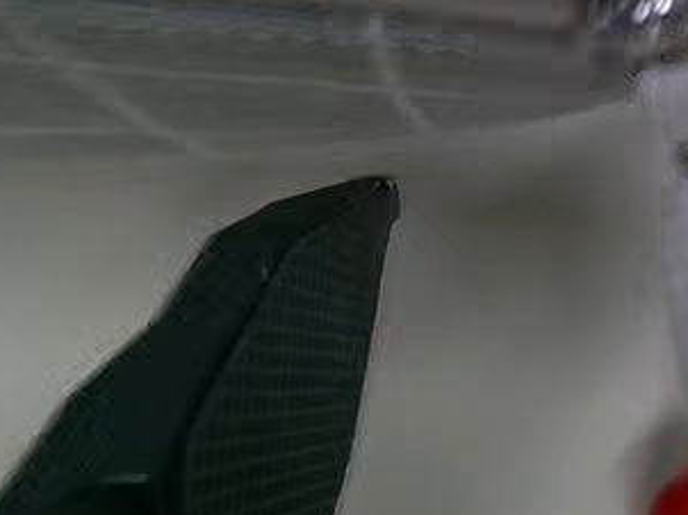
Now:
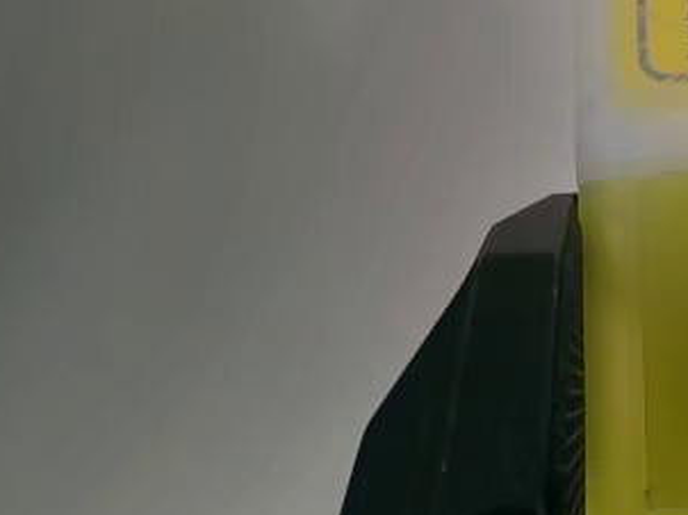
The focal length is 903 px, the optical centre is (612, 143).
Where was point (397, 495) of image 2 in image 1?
on the gripper
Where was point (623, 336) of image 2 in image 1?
moved
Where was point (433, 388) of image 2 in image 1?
on the gripper
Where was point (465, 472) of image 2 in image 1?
on the gripper
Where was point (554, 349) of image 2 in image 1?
on the gripper
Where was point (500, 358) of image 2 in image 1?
on the gripper
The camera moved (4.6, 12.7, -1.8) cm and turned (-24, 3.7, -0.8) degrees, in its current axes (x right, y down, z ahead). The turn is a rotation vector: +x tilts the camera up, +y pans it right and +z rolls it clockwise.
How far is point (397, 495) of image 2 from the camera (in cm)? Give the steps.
In image 1: it moves with the camera, so can't triangulate
Depth by eye ≈ 6.0 cm
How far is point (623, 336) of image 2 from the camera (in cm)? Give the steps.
In image 1: it moved, so can't triangulate
Depth by eye ≈ 8.5 cm
